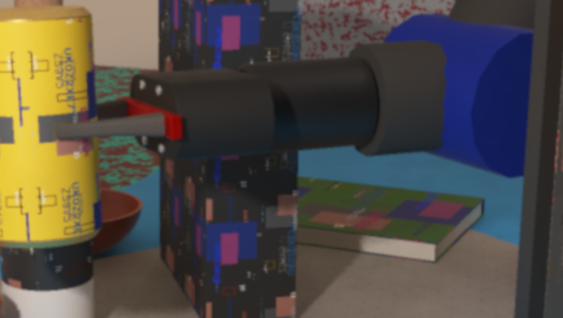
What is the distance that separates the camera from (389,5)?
4.817 ft

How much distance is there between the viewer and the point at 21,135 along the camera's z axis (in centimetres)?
68.6

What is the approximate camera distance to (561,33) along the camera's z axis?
0.536m

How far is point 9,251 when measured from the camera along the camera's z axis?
2.807 feet

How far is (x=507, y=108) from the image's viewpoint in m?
0.765
